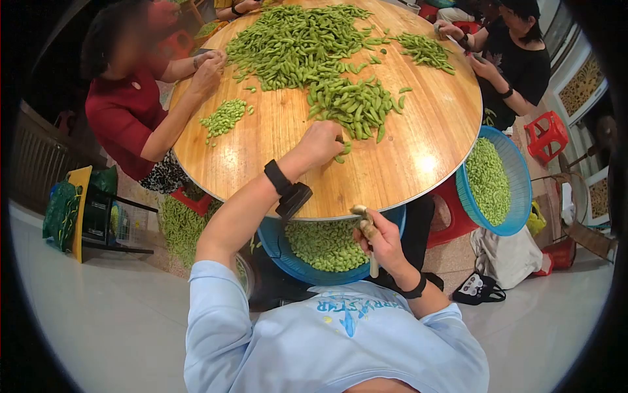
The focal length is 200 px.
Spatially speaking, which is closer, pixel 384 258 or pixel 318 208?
pixel 384 258

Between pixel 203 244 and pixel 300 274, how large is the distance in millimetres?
286

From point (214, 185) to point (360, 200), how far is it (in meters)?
0.34

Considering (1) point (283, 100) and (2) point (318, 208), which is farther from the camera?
(1) point (283, 100)

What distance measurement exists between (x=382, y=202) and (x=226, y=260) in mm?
306

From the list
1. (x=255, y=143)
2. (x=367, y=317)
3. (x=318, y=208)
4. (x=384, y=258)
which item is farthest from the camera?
(x=255, y=143)

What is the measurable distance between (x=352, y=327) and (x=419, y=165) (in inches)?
13.69

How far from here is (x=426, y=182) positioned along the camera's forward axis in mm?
392

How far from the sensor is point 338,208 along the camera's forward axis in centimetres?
39.5

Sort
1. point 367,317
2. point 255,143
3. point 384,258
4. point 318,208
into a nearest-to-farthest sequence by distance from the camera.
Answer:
point 367,317
point 384,258
point 318,208
point 255,143

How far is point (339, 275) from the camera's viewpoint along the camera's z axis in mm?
507

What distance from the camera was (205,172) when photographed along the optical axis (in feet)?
1.49

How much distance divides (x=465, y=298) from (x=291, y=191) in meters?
1.19

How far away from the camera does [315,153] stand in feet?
1.07

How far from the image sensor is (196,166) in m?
0.46

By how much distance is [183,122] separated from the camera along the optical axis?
0.48m

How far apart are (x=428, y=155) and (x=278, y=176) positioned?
336mm

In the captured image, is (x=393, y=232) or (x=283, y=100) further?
(x=283, y=100)

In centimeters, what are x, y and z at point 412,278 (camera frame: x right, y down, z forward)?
(17.2, 16.1, 31.0)

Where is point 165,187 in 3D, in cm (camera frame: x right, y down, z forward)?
(-67.7, -1.2, 70.7)

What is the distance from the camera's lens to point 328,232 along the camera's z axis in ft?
1.91

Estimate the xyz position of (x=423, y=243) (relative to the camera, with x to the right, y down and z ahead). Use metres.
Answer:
(0.327, 0.165, 0.540)

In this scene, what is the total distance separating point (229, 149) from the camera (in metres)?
0.46
